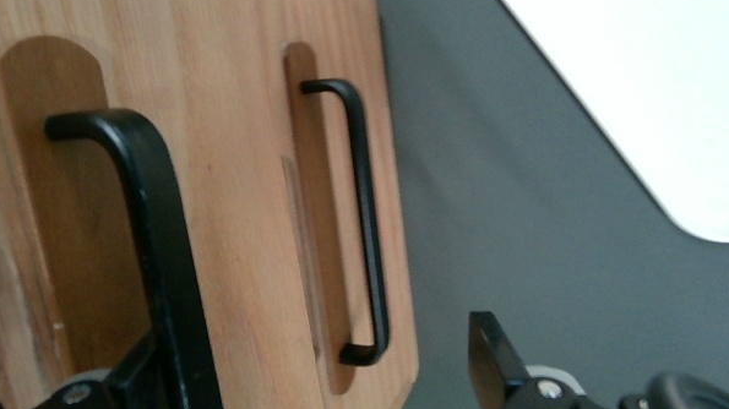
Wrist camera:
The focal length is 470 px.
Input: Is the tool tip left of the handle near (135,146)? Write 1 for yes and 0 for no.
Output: 0
